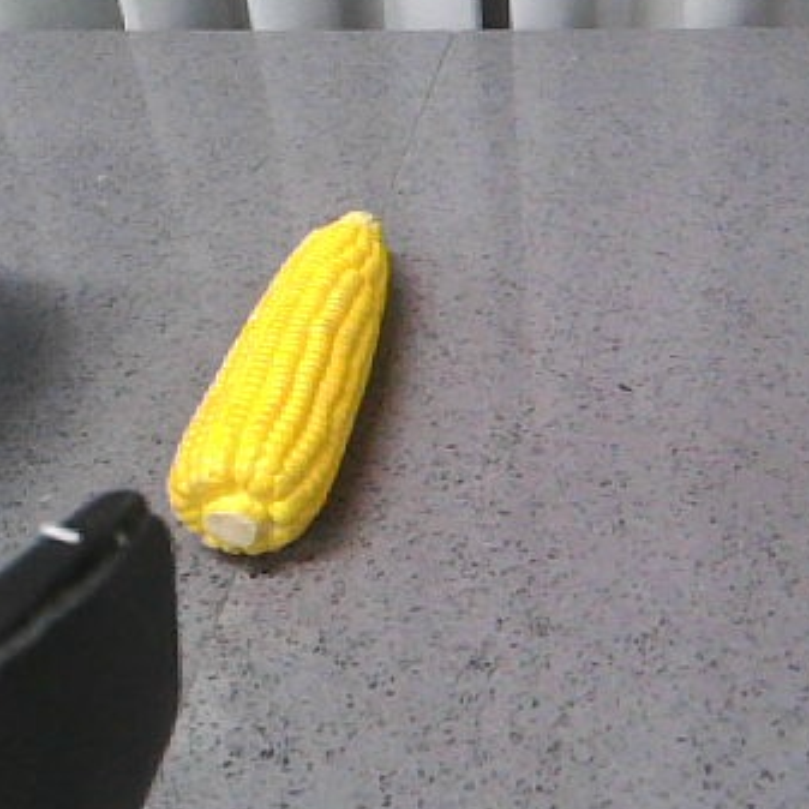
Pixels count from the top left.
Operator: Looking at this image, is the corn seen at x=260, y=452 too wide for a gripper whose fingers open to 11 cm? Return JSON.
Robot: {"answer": false}
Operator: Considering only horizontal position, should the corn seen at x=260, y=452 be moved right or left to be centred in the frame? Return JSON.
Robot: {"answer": "right"}
